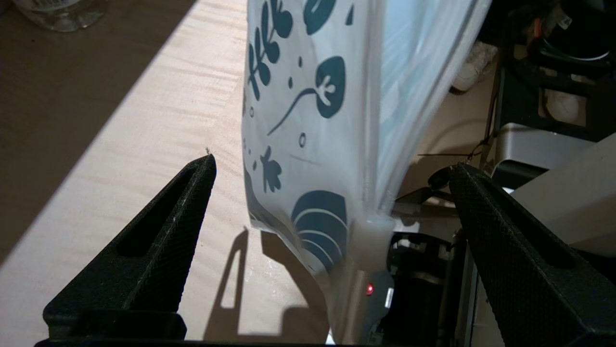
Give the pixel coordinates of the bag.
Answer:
[312,111]

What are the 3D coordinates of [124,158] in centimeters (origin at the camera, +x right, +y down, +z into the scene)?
(-13.4, -1.5, 22.8)

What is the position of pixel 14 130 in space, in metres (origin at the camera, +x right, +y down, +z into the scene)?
(-0.221, -0.037, 0.234)

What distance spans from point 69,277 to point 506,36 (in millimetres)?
559

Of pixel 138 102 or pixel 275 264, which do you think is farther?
pixel 138 102

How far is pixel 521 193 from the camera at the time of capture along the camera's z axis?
0.284 metres

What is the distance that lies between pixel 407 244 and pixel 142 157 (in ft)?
2.328

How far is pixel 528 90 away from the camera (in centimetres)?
39.0

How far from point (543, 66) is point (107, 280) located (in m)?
0.511

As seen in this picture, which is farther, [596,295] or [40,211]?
[40,211]

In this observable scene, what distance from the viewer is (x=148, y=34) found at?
0.276 m

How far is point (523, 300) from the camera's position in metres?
0.077

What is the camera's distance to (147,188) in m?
0.219

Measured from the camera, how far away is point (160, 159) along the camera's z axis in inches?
9.01

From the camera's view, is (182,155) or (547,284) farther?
(182,155)

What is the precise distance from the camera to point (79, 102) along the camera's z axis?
0.806 ft

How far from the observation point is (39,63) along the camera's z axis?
25.9 cm

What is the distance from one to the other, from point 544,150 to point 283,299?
1.096 feet
